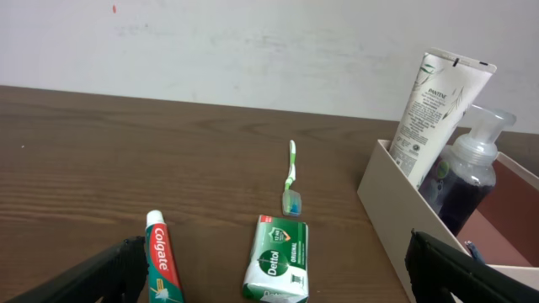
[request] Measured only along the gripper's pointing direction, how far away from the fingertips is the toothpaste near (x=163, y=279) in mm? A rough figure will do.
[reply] It's 90 millimetres.
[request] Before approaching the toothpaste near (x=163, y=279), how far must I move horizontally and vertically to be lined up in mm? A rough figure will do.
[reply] About 92 millimetres left and 128 millimetres down.
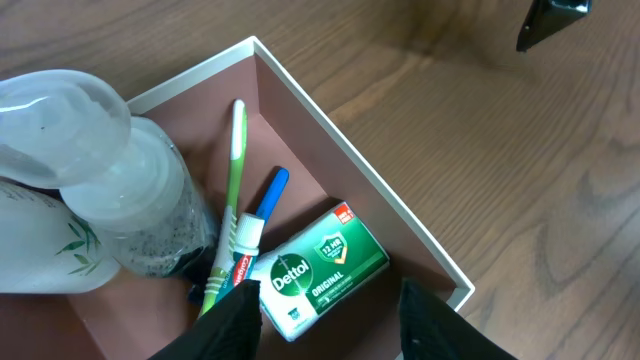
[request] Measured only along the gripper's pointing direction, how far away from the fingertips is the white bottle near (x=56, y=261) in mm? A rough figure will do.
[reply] It's 39 millimetres.
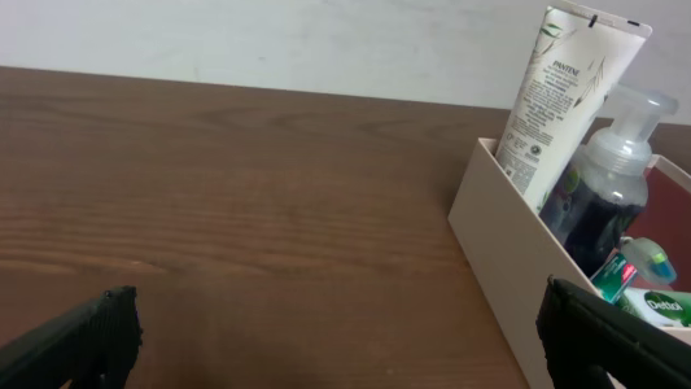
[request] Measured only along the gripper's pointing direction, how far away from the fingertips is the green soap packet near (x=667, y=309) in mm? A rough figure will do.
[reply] It's 157 millimetres.
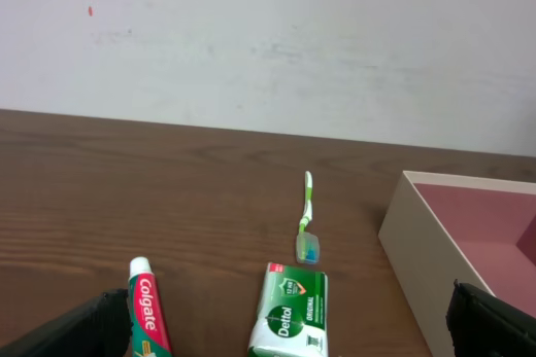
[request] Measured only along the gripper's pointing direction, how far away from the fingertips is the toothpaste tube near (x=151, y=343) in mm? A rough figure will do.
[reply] It's 91 millimetres.
